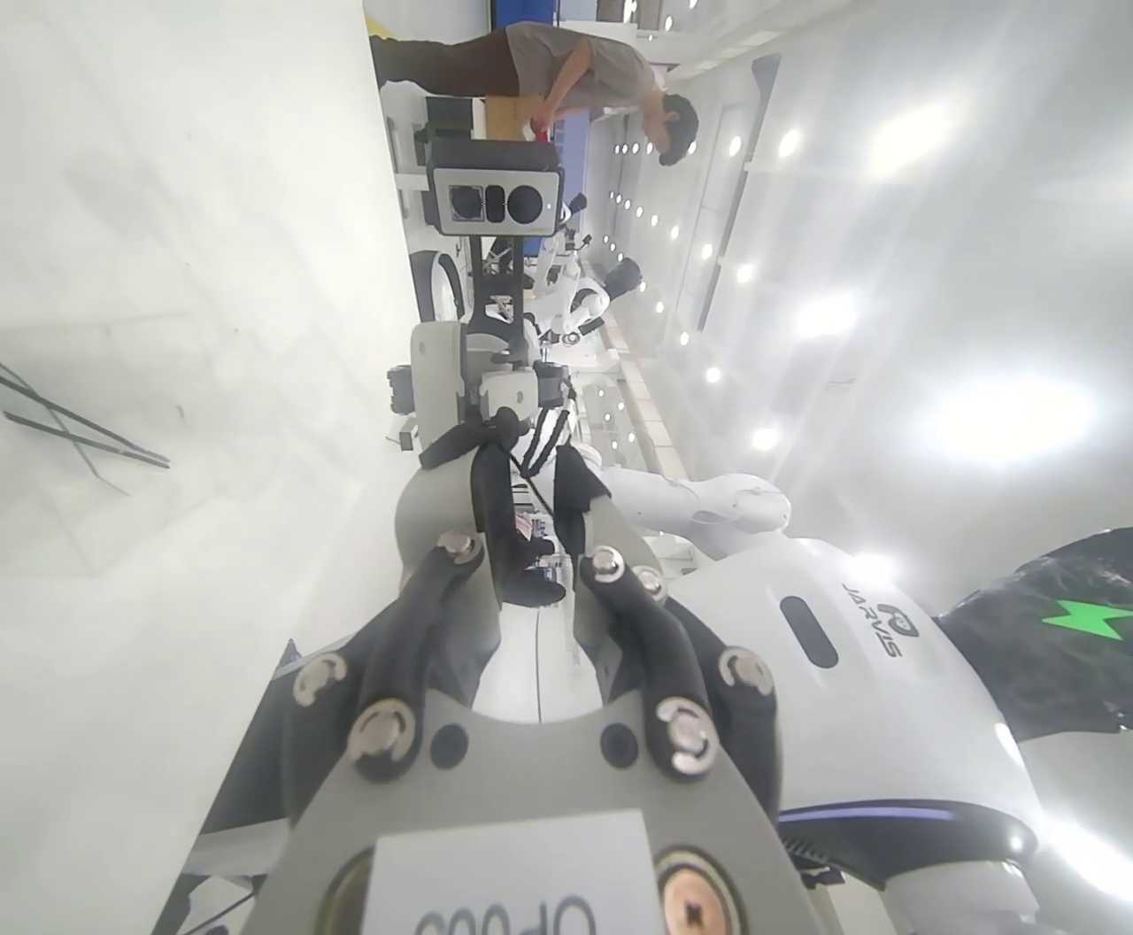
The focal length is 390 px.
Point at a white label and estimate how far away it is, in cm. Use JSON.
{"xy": [580, 875], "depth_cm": 4.8}
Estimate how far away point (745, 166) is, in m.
5.030
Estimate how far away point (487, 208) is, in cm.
20.1
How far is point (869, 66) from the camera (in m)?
3.779
